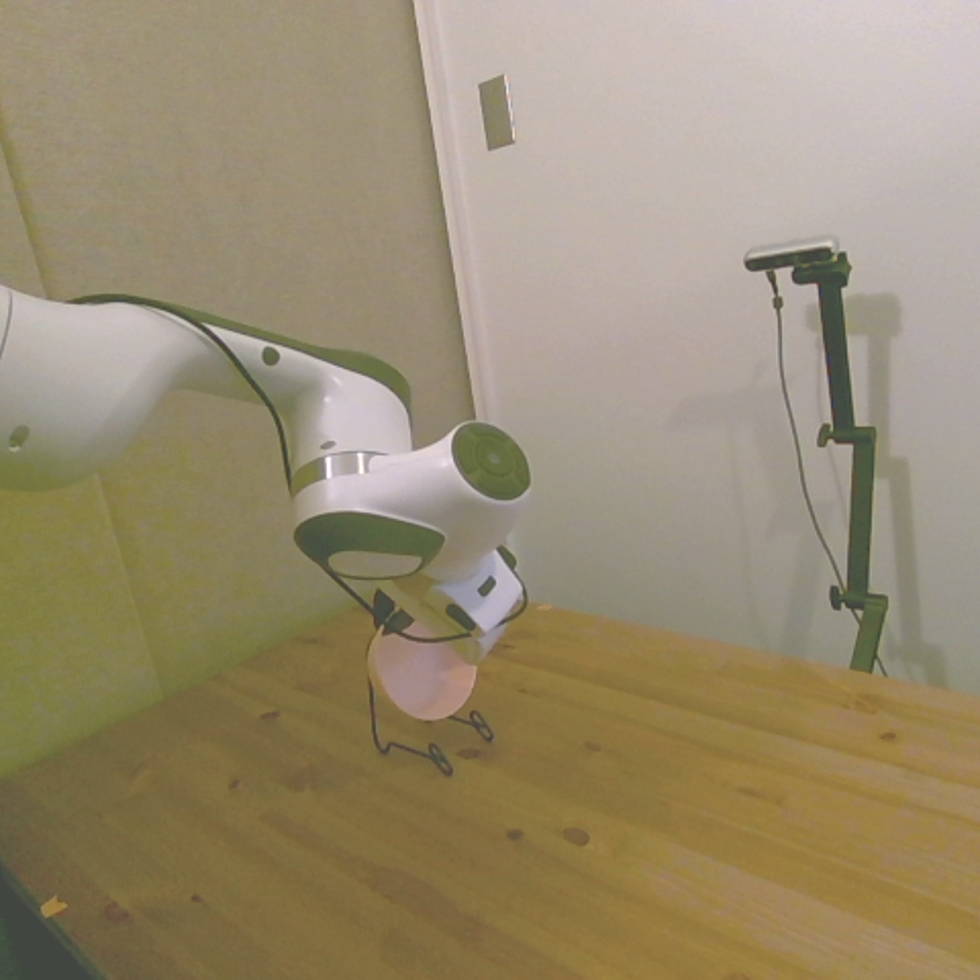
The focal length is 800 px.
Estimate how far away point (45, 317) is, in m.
0.433
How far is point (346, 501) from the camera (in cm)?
57.0
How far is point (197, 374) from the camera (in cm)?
55.7
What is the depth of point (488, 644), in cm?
73.1
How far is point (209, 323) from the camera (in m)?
0.548
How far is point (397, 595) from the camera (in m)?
0.772
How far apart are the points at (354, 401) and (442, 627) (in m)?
0.254
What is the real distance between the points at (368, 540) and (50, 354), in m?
0.230
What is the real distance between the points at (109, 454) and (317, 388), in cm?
17.8
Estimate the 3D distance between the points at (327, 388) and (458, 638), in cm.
27.4
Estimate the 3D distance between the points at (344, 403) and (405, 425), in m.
0.052
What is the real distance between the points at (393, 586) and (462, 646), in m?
0.087
